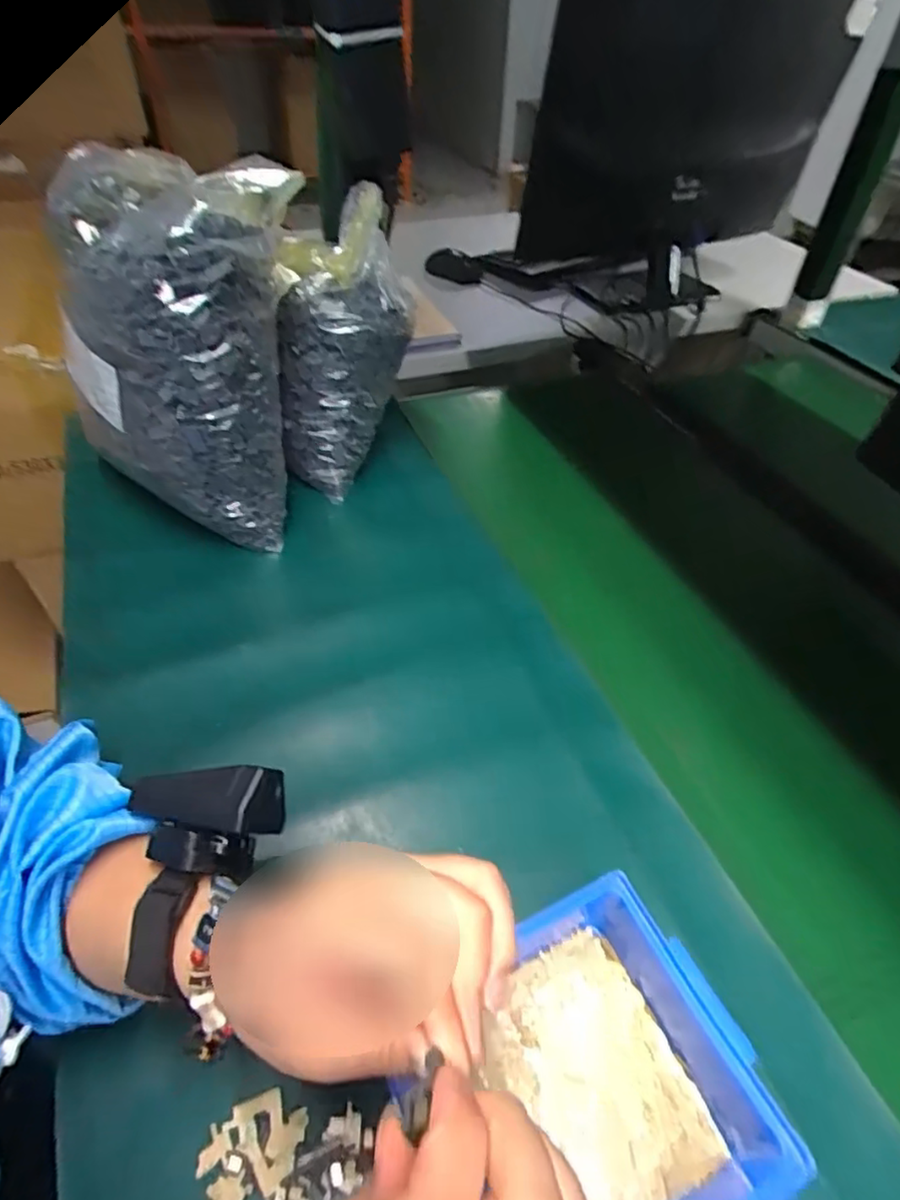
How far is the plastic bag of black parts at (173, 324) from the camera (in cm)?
51.1
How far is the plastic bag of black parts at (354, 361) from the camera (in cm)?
56.0
